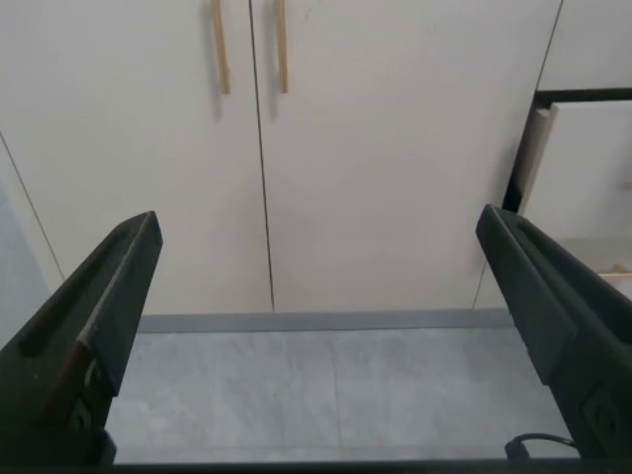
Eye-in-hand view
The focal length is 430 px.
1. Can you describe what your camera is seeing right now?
Between two dark gripper fingers, I see tall pale cabinet doors with light wooden handles, a drawer pulled open on the right, and a grey floor with a bit of black cable on it.
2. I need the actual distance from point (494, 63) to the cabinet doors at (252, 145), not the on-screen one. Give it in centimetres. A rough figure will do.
38
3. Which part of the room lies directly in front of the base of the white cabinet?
The grey floor lies directly in front of the cabinet's base.
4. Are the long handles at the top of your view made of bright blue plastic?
No, the handles are a light tan, wood-like colour, not bright blue.
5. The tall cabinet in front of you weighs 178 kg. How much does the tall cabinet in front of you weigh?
178 kg
